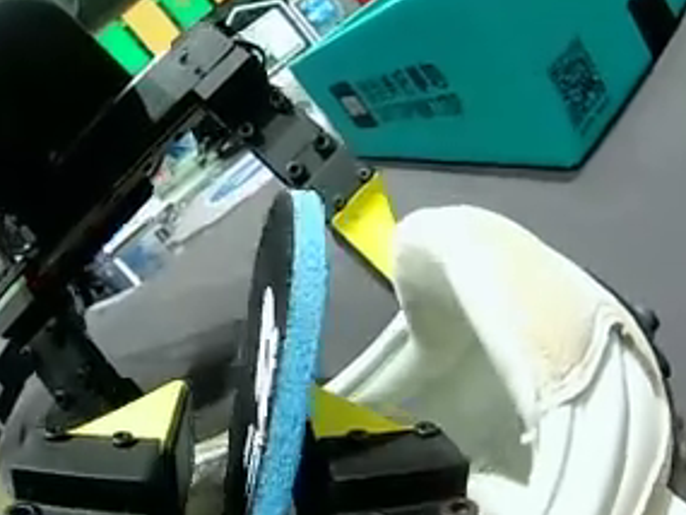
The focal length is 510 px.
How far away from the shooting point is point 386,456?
8.6 cm

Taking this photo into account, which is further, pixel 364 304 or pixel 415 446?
pixel 364 304

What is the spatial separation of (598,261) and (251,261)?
406 millimetres

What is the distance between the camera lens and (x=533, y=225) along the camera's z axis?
0.935 ft

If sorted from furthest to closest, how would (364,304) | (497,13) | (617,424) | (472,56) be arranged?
1. (364,304)
2. (472,56)
3. (497,13)
4. (617,424)

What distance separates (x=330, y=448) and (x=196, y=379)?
13.38 inches

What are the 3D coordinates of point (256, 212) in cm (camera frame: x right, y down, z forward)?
(-12.6, -6.5, 73.3)

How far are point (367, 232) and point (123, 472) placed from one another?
9.5cm

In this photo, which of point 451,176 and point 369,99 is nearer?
point 451,176

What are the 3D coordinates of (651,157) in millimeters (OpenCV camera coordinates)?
(178, -49, 249)

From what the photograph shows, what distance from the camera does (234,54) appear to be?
5.76 inches

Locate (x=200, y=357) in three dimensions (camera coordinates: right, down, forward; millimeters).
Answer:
(-122, 90, 433)

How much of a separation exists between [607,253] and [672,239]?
35 millimetres

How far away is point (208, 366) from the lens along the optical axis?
1.339ft

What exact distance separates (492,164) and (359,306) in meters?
0.149

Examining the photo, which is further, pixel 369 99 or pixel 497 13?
pixel 369 99

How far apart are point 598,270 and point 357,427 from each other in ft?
0.570

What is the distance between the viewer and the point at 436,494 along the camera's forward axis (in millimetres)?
83

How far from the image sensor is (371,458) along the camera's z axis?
0.280 feet

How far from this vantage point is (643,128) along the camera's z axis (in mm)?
271

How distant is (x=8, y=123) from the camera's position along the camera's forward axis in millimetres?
119

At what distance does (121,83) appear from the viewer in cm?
14.7

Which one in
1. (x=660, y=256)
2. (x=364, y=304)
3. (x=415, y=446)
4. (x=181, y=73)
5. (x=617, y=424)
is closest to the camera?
(x=617, y=424)
